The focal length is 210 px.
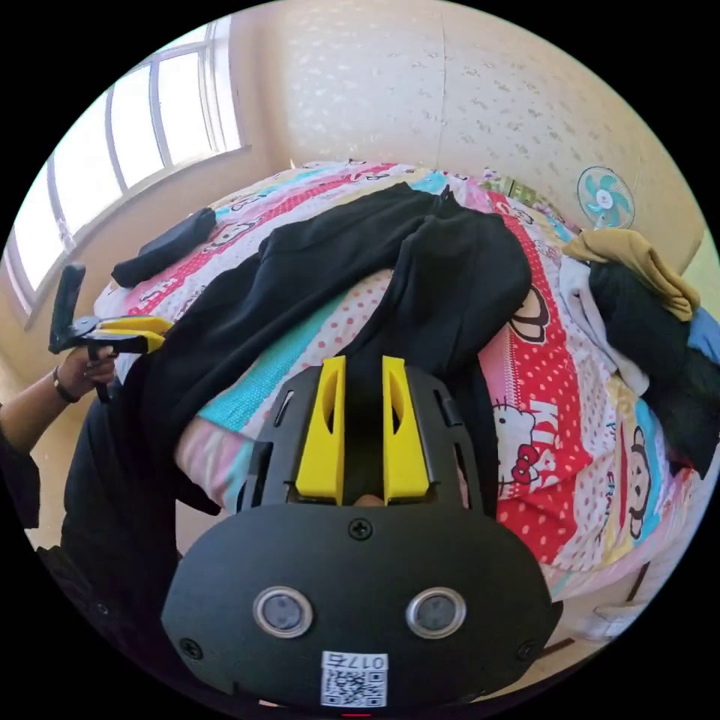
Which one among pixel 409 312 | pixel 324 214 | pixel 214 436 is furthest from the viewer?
pixel 324 214

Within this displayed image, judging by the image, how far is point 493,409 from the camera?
6.63 inches

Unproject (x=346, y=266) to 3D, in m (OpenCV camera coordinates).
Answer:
(-0.021, -0.145, 0.284)

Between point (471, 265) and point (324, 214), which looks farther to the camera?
point (324, 214)

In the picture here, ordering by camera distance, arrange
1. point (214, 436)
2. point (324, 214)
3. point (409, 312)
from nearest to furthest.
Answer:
1. point (214, 436)
2. point (409, 312)
3. point (324, 214)

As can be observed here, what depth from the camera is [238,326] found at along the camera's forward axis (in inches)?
8.94

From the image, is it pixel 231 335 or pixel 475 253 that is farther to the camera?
pixel 475 253

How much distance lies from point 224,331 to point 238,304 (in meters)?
0.048

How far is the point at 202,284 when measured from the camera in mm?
291

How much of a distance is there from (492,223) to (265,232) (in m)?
0.567

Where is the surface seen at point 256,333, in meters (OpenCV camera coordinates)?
(-0.122, -0.039, 0.225)

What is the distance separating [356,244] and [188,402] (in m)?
0.329

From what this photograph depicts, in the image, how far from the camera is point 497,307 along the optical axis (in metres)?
0.234

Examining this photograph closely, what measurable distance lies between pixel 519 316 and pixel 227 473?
15.45 inches

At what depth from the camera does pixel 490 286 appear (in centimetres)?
25.9

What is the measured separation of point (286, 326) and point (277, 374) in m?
0.065

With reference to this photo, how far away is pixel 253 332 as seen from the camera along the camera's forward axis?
0.740ft

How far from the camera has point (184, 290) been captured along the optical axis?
0.949ft

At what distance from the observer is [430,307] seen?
9.28 inches

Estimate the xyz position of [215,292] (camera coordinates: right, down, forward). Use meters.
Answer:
(-0.212, -0.108, 0.254)

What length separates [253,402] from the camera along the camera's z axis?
0.176 meters

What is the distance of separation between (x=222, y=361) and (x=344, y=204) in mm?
497
